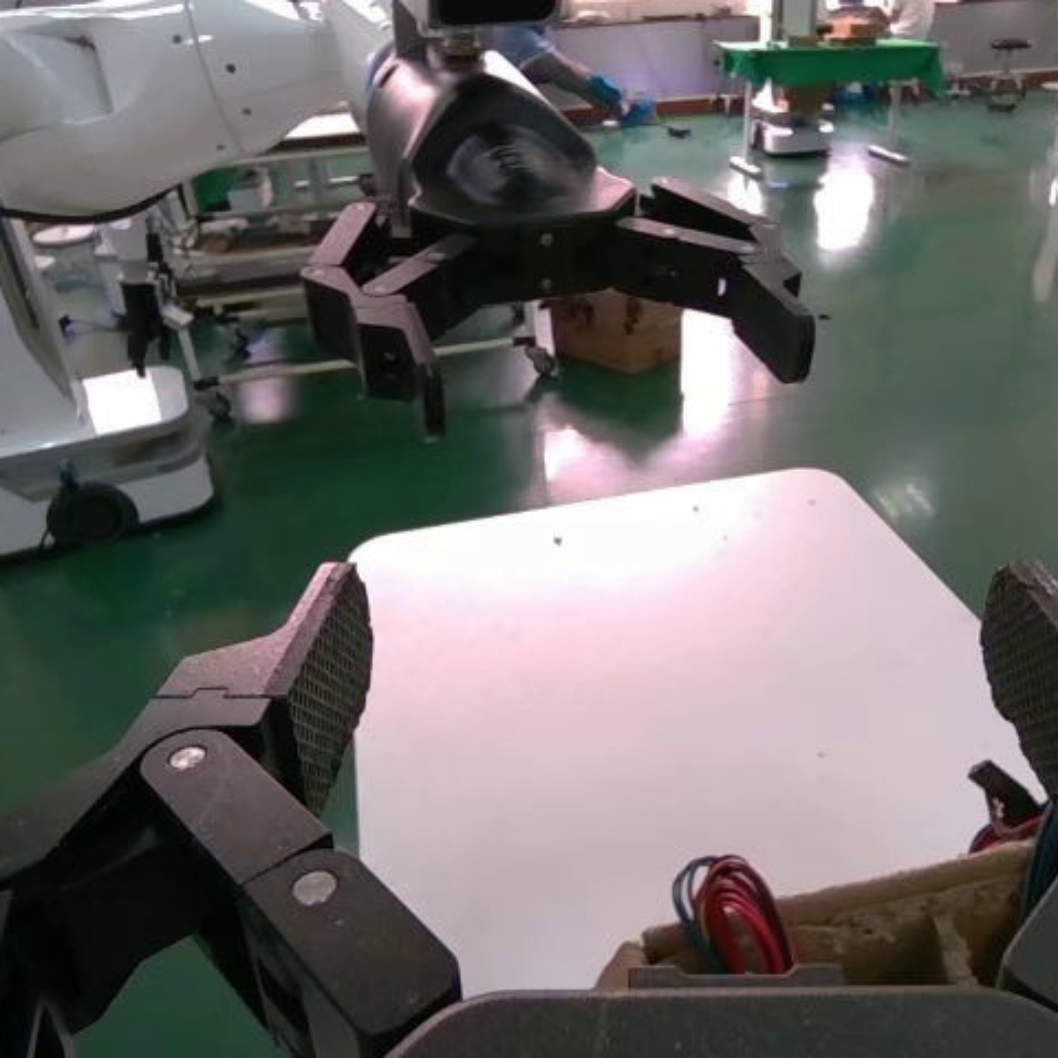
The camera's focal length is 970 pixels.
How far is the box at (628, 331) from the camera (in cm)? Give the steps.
True span ≈ 44.5 cm
Endpoints: (552, 331), (679, 331)
Span in pixels = 679 - 552 = 127 px
Depth = focal length × true span / span in pixels = 970 × 44.5 / 127 = 339.9 cm
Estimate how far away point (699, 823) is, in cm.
70.5
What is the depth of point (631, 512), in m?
1.08
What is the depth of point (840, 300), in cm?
370.3
